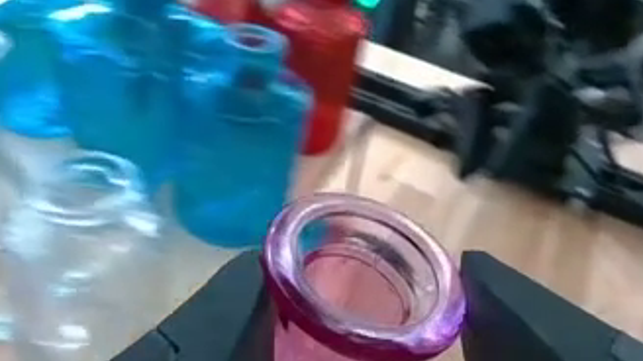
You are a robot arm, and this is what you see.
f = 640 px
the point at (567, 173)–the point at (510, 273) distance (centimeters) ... 62
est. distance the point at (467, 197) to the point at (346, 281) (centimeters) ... 57
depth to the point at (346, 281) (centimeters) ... 11
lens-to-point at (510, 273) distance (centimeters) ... 10
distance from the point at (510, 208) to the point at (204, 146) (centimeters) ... 42
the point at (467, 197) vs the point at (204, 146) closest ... point at (204, 146)
